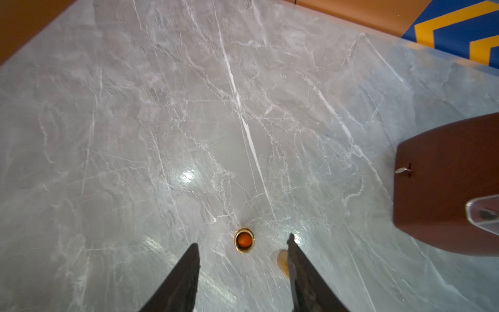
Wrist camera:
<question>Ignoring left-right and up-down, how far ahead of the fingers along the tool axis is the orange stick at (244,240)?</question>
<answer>1.4 in</answer>
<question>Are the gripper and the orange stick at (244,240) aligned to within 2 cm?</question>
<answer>Nope</answer>
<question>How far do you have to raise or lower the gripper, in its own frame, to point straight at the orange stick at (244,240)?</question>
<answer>Down 1.4 in</answer>
